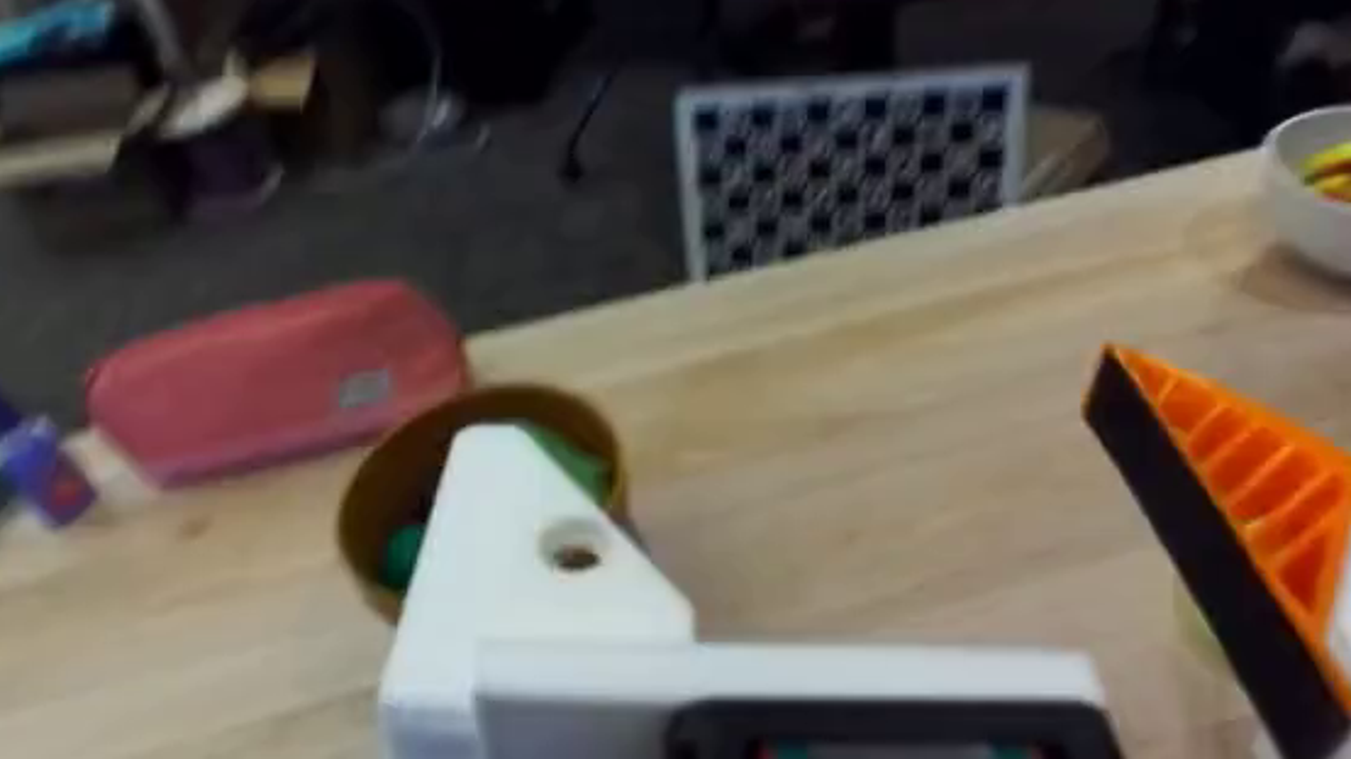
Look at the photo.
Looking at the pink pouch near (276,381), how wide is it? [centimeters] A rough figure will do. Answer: about 11 centimeters
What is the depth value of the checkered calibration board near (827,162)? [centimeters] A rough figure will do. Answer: about 166 centimeters
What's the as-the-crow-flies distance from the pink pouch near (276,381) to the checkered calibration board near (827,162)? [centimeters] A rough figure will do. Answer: about 125 centimeters
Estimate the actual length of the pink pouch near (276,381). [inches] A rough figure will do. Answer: about 10 inches
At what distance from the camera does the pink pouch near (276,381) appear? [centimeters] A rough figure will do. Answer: about 58 centimeters
